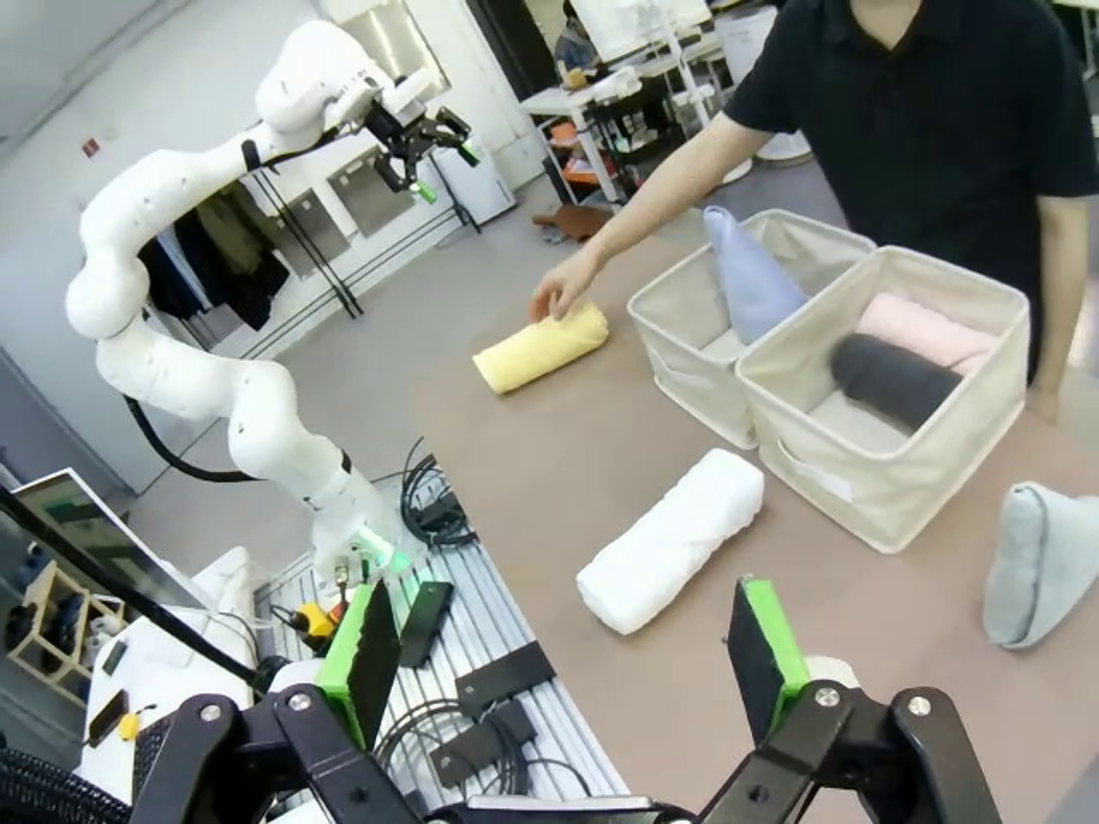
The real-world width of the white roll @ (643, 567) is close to 8 centimetres.
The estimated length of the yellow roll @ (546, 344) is 21 centimetres.
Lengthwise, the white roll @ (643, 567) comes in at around 22 centimetres.
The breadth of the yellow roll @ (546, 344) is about 8 centimetres.
